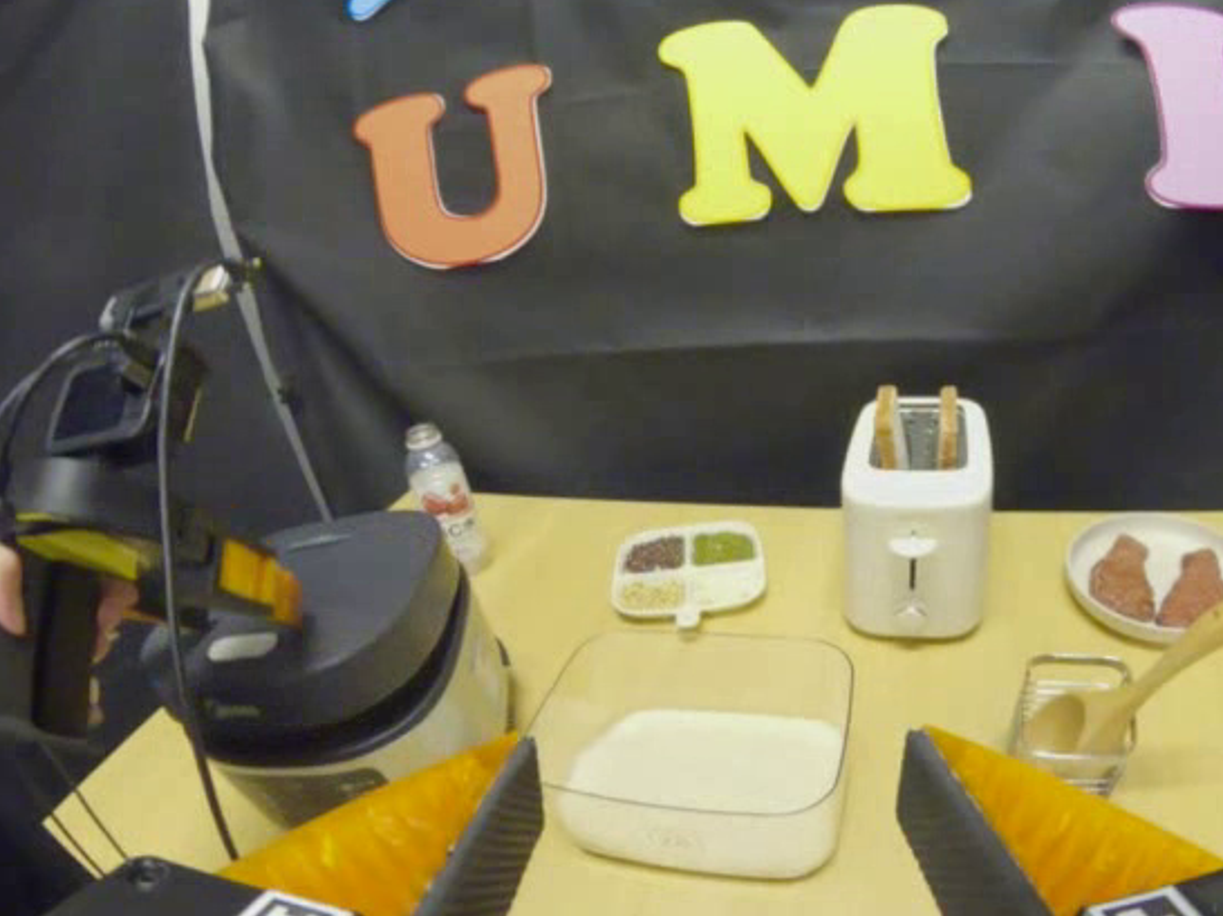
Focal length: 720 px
Where would you grab the white toaster, its right or left side, to pull it out toward the nearest side edge of the image?
A. right
B. left

A. right

Suppose a robot drags the white toaster a little to the right. Relative to the image, is that away from the centre or toward the centre?
A. toward the centre
B. away from the centre

B. away from the centre

